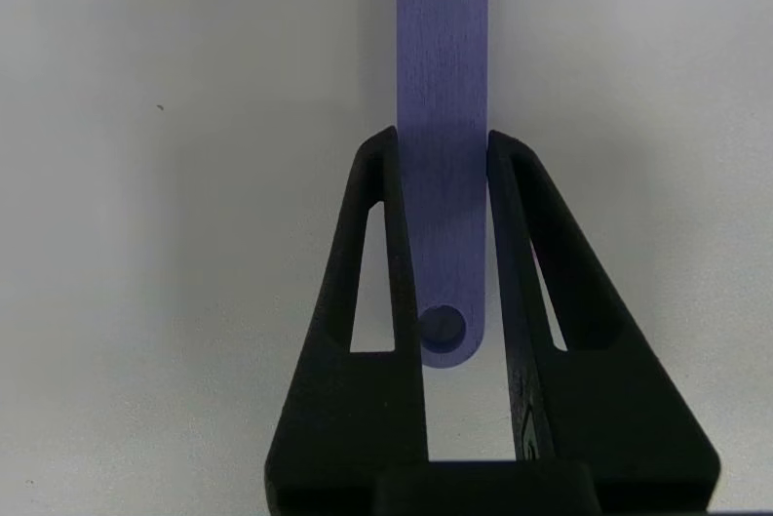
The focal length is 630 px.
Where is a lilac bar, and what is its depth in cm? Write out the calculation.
Position in the image: (442, 19)
Edges: (400, 146), (485, 146)
Apparent size = 485 - 400 = 85 px
Actual size ~ 1.6 cm
Distance from the camera = focal length * actual size / apparent size = 630 * 1.6 / 85 = 11.9 cm
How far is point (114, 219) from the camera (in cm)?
13.7
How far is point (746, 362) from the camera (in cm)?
13.4
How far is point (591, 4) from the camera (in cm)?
13.0
